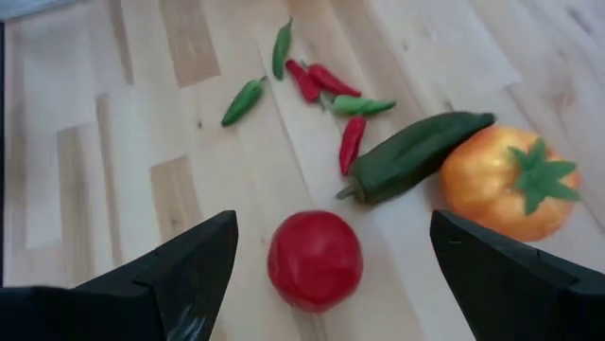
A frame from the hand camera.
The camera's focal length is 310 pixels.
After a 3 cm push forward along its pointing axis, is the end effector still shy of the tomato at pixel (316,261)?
Yes.
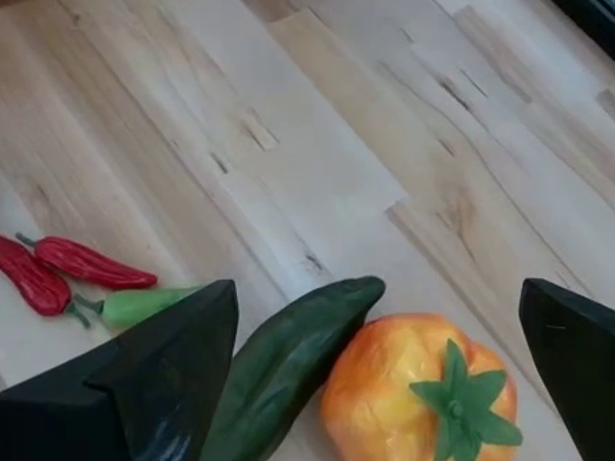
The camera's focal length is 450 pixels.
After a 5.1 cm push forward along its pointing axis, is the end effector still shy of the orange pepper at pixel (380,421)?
No.
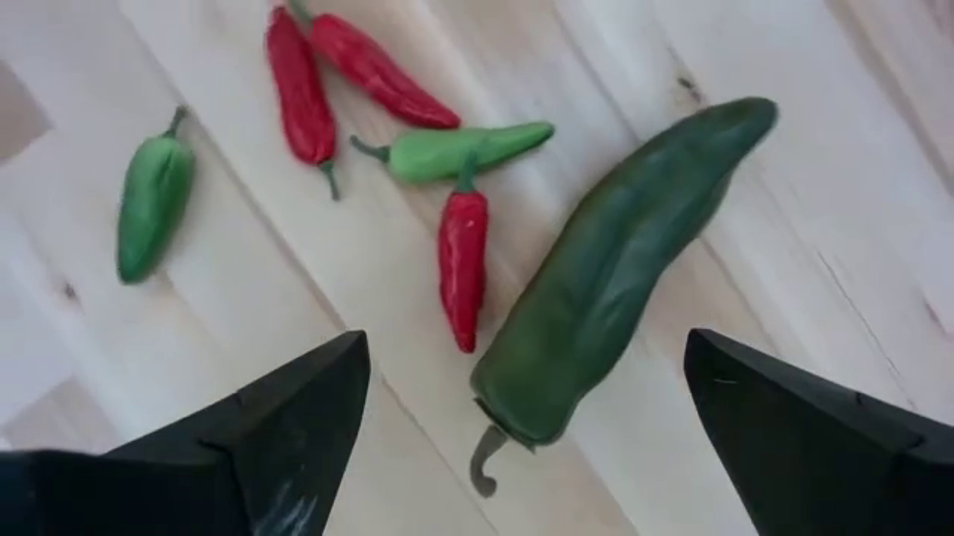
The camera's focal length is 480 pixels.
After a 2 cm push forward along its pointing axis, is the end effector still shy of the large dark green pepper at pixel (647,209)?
Yes.
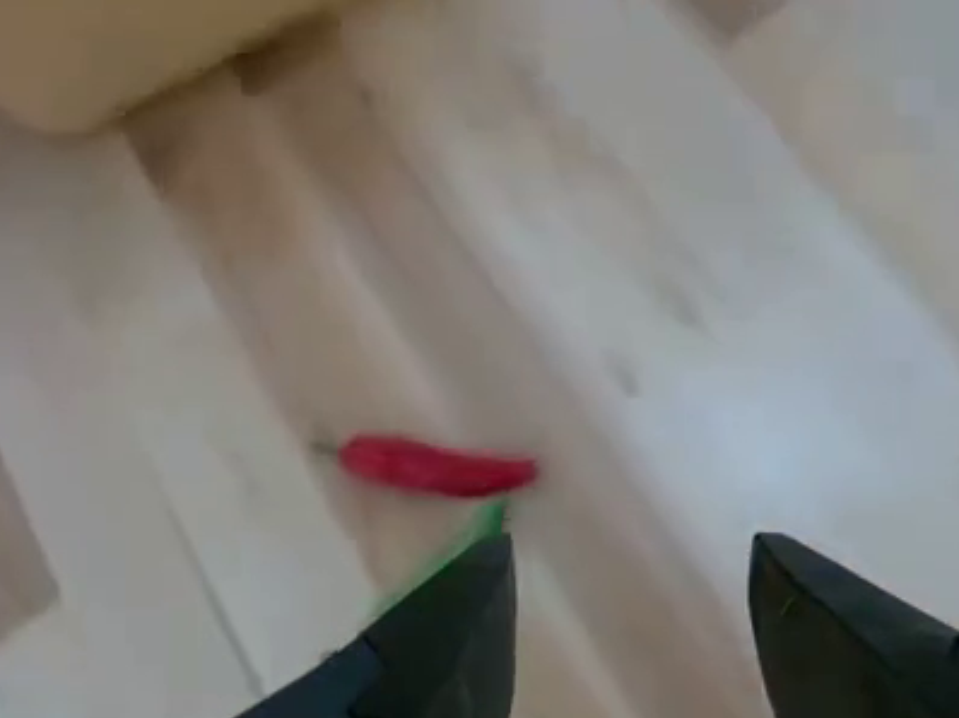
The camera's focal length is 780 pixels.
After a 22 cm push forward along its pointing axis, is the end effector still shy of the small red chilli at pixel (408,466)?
No.
